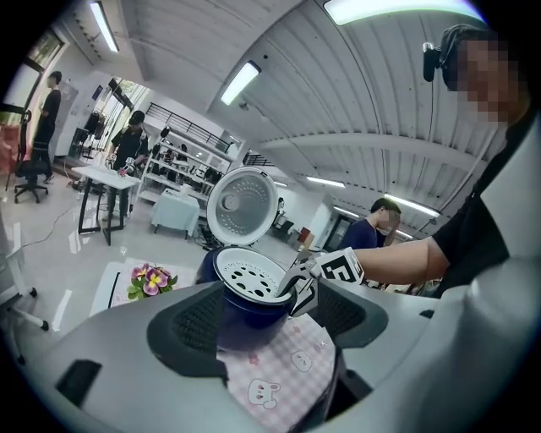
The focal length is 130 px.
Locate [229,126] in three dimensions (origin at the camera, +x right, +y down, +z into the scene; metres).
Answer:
(-1.125, -2.627, 3.070)

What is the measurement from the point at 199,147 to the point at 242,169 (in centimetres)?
354.6

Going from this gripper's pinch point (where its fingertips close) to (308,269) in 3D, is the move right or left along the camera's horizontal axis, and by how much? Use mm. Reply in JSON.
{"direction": "right", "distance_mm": 78}

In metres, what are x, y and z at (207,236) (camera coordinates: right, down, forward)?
(-1.217, 0.332, 2.372)

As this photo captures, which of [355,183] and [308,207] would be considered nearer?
[355,183]

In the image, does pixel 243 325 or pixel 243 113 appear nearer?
pixel 243 325

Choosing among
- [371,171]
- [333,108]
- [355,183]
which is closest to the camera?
[333,108]

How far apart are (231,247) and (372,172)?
3.284m

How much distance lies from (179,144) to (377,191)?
547.1 centimetres

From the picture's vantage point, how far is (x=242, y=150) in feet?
11.651

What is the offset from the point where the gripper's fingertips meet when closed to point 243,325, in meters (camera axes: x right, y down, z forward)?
(-0.058, 0.153, 0.097)

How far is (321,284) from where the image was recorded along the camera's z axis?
83mm

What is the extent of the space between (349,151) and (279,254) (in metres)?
3.138

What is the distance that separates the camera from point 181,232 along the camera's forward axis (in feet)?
6.975

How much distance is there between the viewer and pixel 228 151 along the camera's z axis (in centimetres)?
383.5

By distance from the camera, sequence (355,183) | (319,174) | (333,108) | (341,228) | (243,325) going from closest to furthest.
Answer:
(243,325), (333,108), (355,183), (319,174), (341,228)

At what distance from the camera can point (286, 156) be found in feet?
12.407

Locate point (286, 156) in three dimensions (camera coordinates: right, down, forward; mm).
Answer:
(545, -1957, 3752)

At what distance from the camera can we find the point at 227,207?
37.1 cm

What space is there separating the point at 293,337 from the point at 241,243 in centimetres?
42.0

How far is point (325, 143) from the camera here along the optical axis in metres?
2.159

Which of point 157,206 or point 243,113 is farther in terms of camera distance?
point 243,113

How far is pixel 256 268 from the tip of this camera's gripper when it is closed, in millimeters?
313

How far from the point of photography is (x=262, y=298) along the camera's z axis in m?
0.237

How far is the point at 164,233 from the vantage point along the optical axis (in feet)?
5.861

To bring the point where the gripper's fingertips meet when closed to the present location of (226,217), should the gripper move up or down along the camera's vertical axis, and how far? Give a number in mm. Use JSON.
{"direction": "up", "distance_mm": 59}

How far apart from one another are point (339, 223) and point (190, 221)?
191.14 inches
